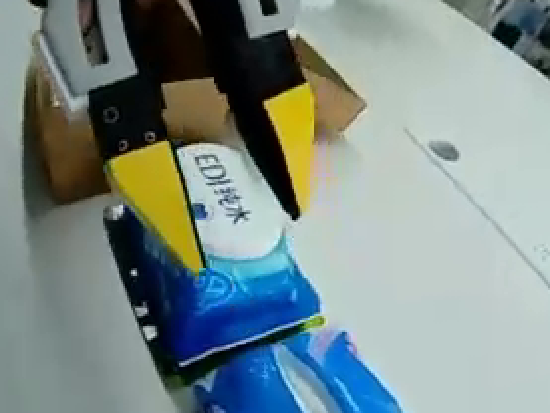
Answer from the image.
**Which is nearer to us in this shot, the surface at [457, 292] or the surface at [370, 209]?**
the surface at [457, 292]

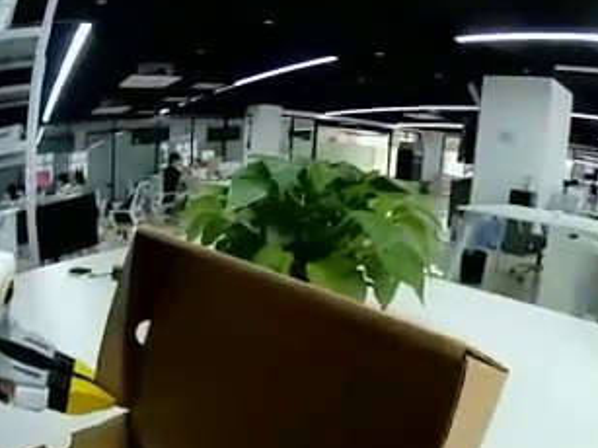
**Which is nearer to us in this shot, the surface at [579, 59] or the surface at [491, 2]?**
the surface at [491, 2]

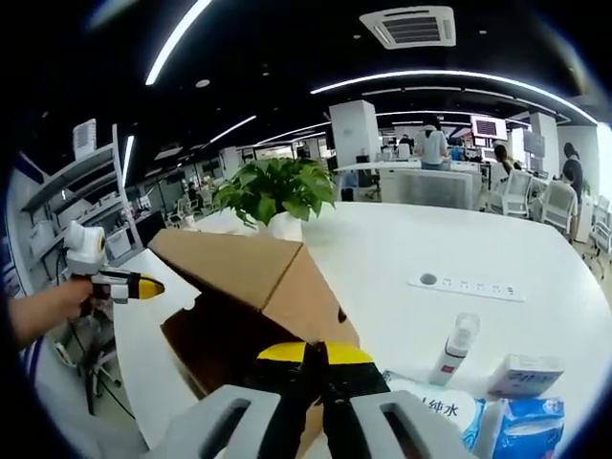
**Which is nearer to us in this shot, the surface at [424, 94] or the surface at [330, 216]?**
the surface at [330, 216]

